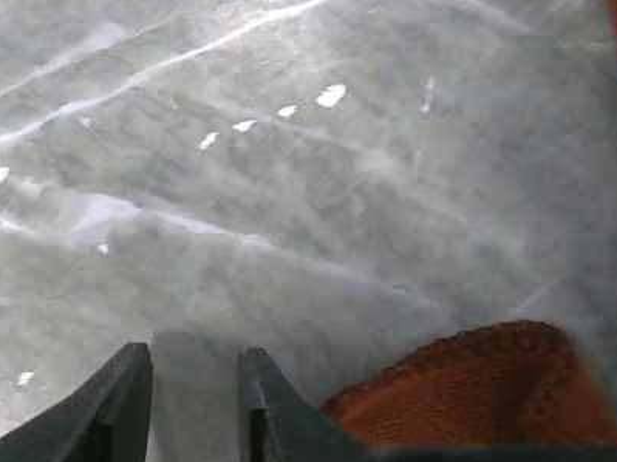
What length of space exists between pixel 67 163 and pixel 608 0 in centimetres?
13.1

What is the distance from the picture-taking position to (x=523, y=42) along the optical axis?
0.17 metres

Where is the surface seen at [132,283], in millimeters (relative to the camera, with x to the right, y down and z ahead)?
(-41, 12, 153)

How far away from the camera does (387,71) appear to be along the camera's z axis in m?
0.16

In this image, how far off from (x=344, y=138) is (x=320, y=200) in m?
0.02

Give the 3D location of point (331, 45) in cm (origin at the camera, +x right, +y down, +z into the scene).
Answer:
(0.5, -4.4, 16.4)

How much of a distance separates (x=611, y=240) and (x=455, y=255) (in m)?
0.04

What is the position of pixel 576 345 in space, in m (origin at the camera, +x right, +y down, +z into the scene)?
(0.059, 0.026, 0.157)

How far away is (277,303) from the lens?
0.507 feet

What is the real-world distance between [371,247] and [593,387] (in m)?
0.05

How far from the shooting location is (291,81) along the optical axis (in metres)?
0.16

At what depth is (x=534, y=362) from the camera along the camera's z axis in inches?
5.67

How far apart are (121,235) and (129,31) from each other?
0.05 meters

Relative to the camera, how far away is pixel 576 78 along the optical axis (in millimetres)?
166

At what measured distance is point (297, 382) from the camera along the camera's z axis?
152mm

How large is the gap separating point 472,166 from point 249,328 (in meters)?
0.06

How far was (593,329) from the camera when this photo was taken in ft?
0.52

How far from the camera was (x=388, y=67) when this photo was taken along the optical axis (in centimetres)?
16.4
